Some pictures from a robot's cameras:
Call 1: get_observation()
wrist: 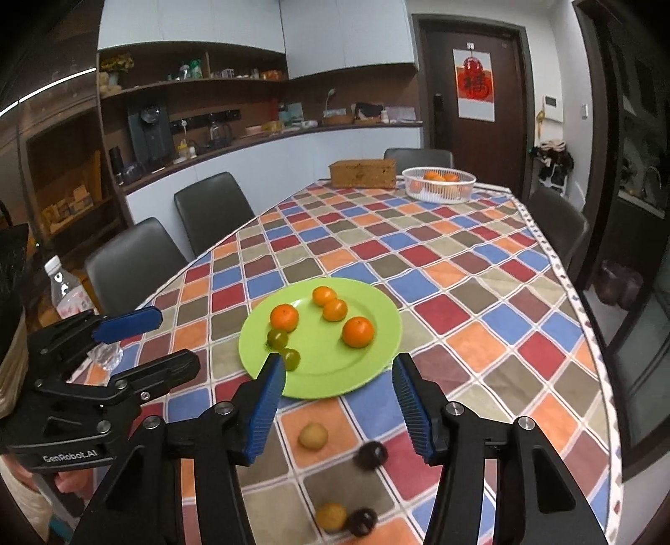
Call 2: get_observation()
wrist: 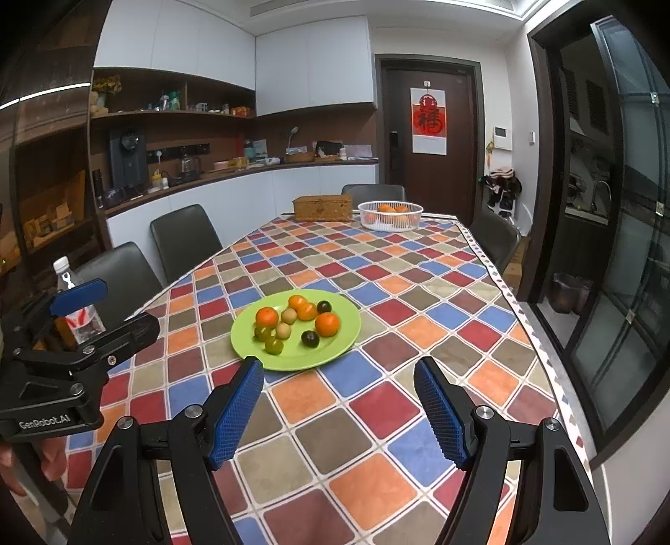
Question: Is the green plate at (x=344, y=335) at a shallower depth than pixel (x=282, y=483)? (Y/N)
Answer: N

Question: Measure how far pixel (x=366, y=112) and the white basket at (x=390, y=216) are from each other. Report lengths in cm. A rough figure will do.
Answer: approx. 162 cm

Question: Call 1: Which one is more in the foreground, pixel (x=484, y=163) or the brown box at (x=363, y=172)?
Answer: the brown box at (x=363, y=172)

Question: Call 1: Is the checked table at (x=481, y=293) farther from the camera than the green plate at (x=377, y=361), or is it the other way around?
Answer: the checked table

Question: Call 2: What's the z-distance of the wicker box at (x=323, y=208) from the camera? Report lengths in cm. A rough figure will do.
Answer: approx. 106 cm

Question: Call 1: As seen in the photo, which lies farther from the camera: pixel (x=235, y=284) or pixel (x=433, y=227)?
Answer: pixel (x=433, y=227)

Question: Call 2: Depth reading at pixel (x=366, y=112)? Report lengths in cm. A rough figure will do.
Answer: approx. 187 cm

